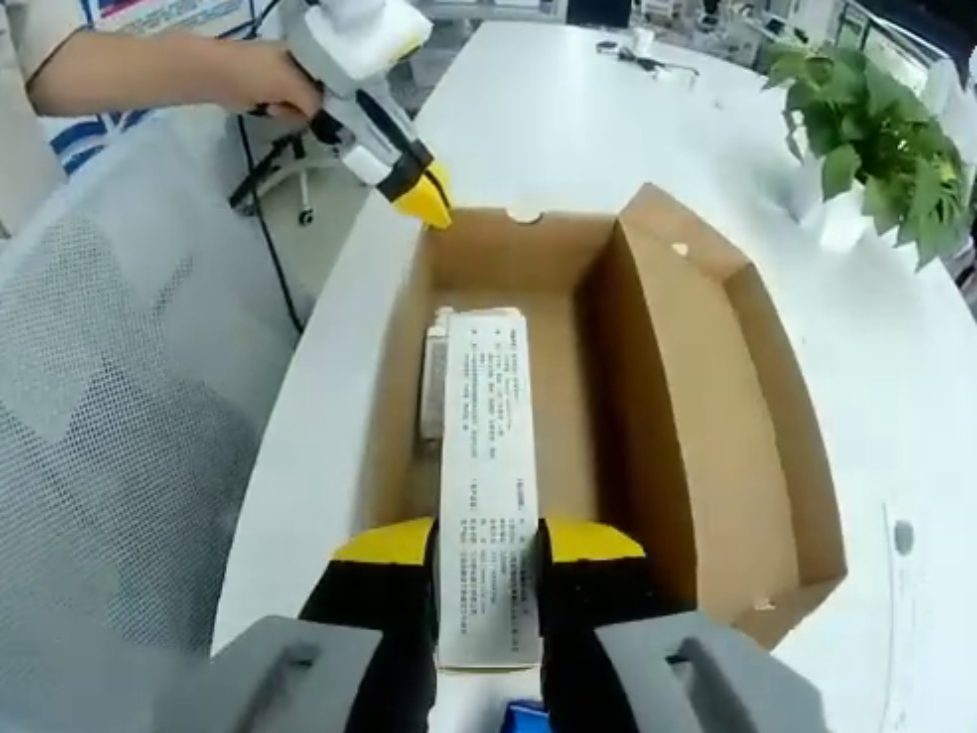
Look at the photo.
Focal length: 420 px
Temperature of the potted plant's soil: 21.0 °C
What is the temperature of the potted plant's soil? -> The plant's soil is at 21.0 °C.
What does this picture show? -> A gripper with yellow-tipped fingers holds a long printed box over an open cardboard box, while a person holds another gripper nearby.
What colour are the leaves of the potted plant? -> The leaves of the plant are green.
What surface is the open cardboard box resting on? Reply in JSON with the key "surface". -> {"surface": "white table"}
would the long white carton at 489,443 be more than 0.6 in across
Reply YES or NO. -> YES
